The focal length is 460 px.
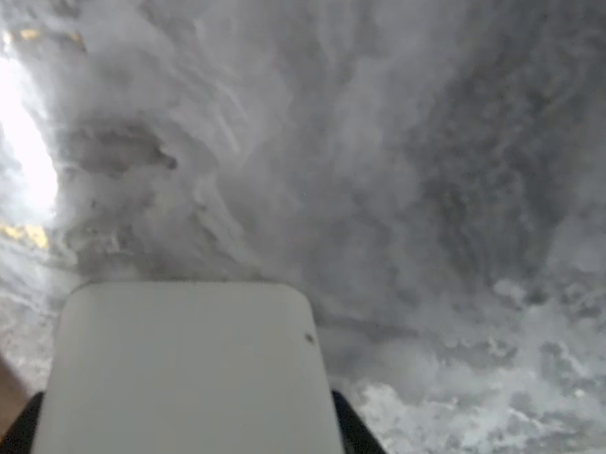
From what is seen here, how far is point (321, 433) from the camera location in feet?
0.24

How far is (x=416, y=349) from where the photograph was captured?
0.332ft

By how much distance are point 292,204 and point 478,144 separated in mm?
27

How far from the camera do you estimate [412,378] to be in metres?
0.11

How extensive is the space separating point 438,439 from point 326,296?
5.7 centimetres

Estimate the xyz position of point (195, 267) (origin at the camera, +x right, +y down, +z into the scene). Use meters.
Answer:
(-0.019, 0.006, 0.078)

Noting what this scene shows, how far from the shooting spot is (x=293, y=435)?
7.2 centimetres

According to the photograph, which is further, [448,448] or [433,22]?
[448,448]

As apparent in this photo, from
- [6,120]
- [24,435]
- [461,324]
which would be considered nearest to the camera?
[6,120]

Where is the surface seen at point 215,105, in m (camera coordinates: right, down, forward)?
(-0.012, -0.016, 0.060)

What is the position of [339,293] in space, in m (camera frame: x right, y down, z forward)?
(0.005, 0.011, 0.088)

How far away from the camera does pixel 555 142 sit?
0.07 metres

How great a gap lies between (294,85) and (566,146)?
41mm

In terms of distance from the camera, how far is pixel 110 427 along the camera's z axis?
6.5 centimetres

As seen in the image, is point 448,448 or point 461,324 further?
point 448,448

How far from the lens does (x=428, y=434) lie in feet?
0.40

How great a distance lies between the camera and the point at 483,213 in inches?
3.22

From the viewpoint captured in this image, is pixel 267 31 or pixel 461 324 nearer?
pixel 267 31

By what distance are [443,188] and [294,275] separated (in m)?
0.03

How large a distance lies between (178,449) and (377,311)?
0.142 ft

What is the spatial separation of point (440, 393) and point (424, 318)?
0.080 feet

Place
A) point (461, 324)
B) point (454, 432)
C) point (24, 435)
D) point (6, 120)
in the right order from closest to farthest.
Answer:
1. point (6, 120)
2. point (24, 435)
3. point (461, 324)
4. point (454, 432)

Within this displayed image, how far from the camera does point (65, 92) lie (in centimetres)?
5.4
